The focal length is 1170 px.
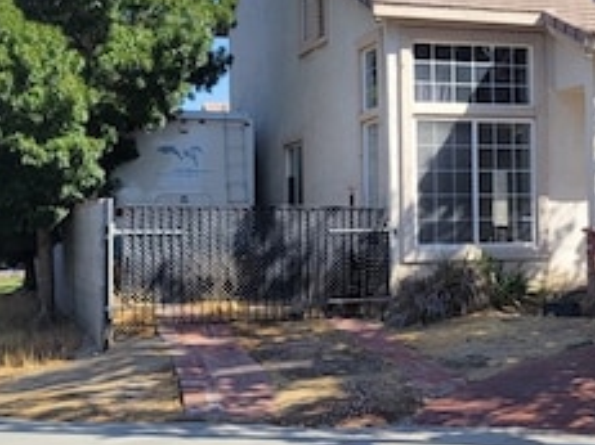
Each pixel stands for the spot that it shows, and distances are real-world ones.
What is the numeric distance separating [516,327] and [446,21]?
473 cm

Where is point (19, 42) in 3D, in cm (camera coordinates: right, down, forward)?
(-356, -236, 1604)

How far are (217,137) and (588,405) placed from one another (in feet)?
40.9

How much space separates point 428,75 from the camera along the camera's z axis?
53.2 feet

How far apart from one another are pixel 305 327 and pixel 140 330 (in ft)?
7.30

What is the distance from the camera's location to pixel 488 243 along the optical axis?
16.2 m

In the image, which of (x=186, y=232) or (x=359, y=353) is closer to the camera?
(x=359, y=353)

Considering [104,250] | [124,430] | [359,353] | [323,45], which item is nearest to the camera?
[124,430]

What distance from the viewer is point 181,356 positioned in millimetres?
13394

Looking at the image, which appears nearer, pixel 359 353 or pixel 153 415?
pixel 153 415

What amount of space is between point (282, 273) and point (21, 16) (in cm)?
492

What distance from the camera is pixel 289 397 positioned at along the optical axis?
10.8m

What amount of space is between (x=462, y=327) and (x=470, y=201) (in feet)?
9.55

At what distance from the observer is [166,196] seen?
67.1ft

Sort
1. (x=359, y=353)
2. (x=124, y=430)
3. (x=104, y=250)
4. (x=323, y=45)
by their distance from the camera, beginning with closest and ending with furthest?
(x=124, y=430) < (x=359, y=353) < (x=104, y=250) < (x=323, y=45)

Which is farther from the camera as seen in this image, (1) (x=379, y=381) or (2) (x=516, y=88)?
(2) (x=516, y=88)

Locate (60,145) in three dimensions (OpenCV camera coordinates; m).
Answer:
(-3.13, -1.05, 16.54)

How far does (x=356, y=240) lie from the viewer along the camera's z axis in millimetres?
16324

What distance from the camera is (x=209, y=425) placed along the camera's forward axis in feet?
32.4

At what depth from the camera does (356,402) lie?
10.2 meters

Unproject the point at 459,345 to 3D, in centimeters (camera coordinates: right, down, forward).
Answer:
(175, 134, 1261)

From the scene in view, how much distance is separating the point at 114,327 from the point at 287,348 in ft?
11.3

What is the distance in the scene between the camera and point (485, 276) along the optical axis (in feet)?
49.4
